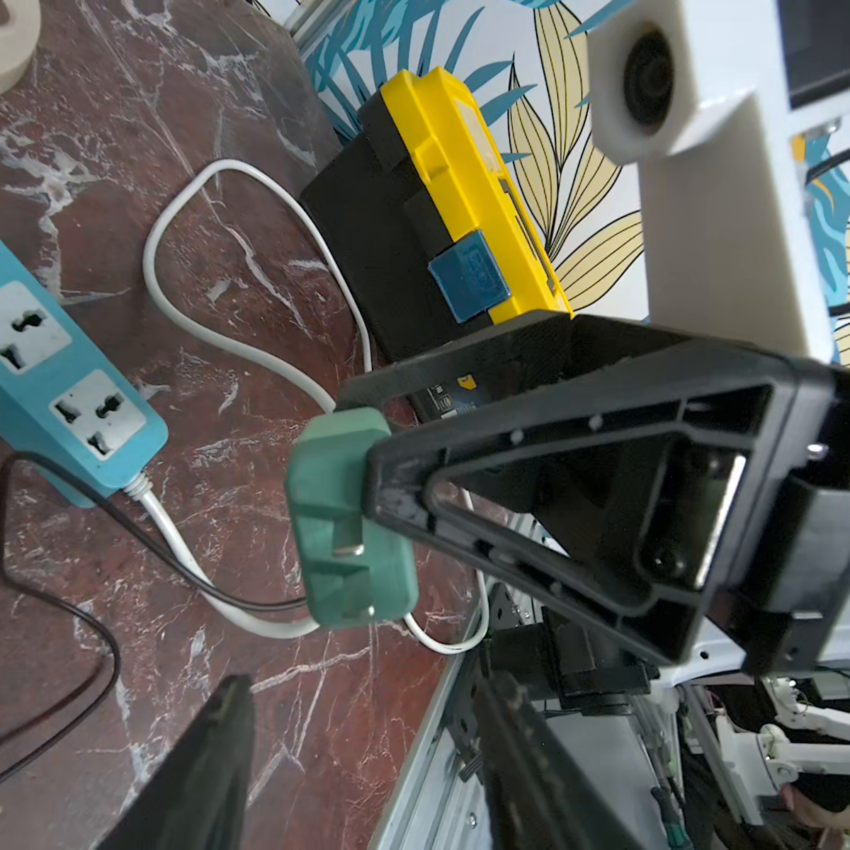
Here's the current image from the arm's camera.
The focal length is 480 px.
- Need the left-right offset of the green plug at (348, 531) wrt the fingertips.
- 0.4 cm left
- How far up or down in the gripper frame must the TCP shift to be aligned with the green plug at (348, 531)?
- 2.0 cm up
- remaining fingertip advance to the green plug at (348, 531)?
- 2.2 cm
